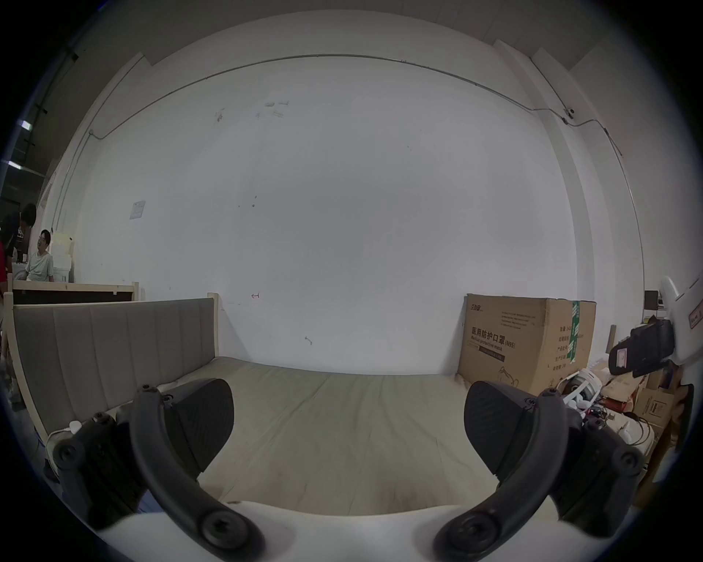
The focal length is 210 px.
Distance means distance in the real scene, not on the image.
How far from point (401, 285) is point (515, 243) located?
0.94m

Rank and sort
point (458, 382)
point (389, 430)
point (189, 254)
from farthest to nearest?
point (189, 254) → point (458, 382) → point (389, 430)

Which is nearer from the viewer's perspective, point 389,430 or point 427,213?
point 389,430

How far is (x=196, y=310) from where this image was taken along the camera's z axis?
0.89 meters

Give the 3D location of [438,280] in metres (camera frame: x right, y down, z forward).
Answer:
(0.511, -0.009, 1.158)

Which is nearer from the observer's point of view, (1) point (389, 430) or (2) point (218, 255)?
(1) point (389, 430)

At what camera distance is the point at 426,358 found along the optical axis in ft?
3.74

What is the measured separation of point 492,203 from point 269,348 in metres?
1.74

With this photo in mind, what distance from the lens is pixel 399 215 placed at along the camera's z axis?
1163 mm

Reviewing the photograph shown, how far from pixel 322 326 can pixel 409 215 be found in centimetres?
81.9

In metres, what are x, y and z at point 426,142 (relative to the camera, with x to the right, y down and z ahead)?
(0.520, -0.970, 1.182)

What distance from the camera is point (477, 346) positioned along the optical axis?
3.194 ft

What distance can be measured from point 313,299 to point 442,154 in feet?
4.24

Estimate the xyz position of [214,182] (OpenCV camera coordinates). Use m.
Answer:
(-0.950, -0.687, 1.132)

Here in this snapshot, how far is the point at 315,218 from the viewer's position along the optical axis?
3.782 ft

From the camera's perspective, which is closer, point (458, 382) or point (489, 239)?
point (458, 382)

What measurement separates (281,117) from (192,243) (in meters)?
1.10

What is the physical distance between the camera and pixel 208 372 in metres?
0.82

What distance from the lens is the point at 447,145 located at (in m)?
1.18

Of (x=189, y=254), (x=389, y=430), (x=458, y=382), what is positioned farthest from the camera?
(x=189, y=254)

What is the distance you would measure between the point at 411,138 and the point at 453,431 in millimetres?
1644

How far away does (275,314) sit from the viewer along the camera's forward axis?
44.50 inches

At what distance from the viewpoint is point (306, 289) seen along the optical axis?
1141 mm
